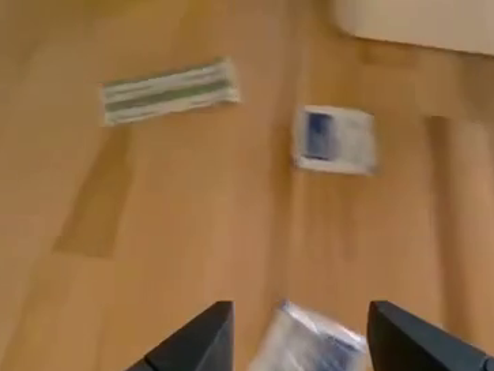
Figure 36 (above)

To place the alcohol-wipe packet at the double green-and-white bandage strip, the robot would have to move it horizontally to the left in the image.
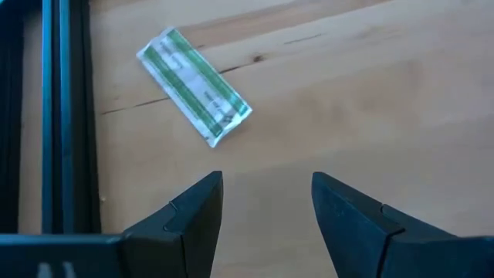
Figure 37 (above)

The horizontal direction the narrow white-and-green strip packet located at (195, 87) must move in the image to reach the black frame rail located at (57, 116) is left.
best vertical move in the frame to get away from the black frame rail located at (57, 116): down
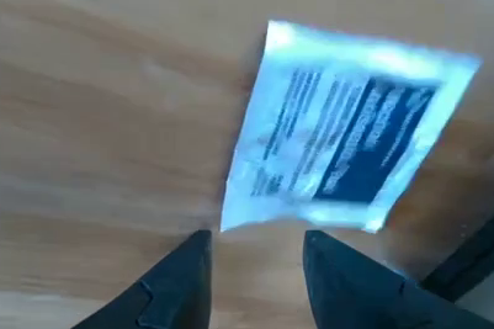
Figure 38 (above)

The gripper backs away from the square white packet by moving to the left.
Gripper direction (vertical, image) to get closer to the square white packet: up.
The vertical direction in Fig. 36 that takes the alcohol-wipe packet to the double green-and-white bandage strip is up.
